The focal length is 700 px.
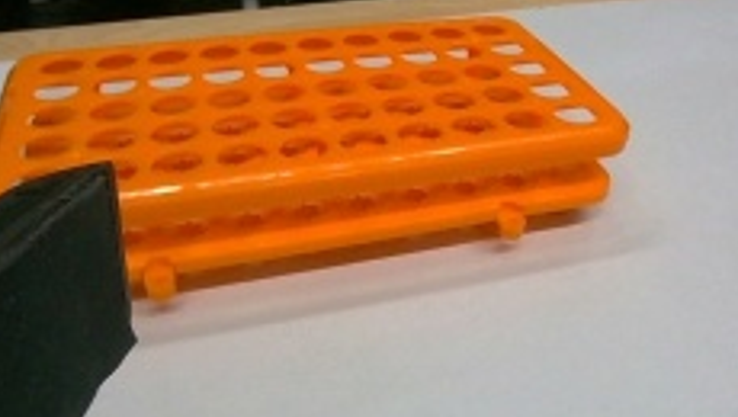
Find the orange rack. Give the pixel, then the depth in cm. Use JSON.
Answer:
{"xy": [300, 123], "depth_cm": 28.5}

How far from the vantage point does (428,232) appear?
27.9 centimetres

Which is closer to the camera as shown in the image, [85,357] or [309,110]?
[85,357]

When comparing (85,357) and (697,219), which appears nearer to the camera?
(85,357)

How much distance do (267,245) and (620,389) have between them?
133 millimetres

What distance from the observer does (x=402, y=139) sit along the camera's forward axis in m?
0.27

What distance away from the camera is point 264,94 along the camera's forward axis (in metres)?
0.30

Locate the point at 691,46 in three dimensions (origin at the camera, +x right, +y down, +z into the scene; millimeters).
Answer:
(219, -110, 457)

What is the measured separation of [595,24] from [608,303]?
0.932 ft

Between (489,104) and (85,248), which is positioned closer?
(85,248)

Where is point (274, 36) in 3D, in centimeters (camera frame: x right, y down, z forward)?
(-4.6, -8.4, 33.8)

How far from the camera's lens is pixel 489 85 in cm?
30.3

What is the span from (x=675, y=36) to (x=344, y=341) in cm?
35.4

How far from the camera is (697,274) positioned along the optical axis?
279 millimetres

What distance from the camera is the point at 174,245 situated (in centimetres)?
25.4

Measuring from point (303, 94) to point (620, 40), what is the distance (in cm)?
26.9

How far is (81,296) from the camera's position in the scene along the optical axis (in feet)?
0.26

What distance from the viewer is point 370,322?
0.26 m
